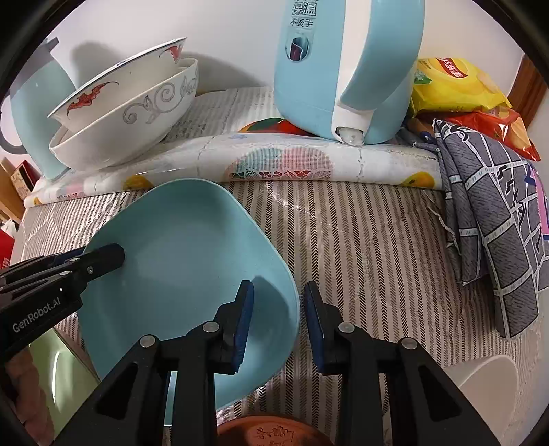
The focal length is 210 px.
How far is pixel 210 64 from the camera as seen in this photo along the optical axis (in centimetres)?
21.8

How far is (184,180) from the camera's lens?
0.13 m

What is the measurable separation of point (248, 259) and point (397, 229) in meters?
0.11

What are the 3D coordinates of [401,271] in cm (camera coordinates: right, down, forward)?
(8.9, 2.7, 13.3)

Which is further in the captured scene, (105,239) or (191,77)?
(191,77)

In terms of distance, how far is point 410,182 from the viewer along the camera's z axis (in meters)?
0.15

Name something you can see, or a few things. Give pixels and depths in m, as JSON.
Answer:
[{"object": "blue plate", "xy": [185, 261], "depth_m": 0.135}]

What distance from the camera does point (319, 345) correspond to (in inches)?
2.93

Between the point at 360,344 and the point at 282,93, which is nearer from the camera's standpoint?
the point at 360,344

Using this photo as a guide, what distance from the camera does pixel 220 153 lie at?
14.8 centimetres

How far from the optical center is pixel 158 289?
0.13 metres

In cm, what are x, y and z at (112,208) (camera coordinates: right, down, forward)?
(-16.2, -2.5, 15.7)

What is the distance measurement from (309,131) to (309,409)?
218 millimetres

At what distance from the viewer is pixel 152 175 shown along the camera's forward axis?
0.486 ft

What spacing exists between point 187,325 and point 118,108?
16.4 cm

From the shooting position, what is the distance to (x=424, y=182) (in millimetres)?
149

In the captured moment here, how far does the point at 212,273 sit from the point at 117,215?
84 millimetres

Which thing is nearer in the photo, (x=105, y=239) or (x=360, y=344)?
(x=360, y=344)
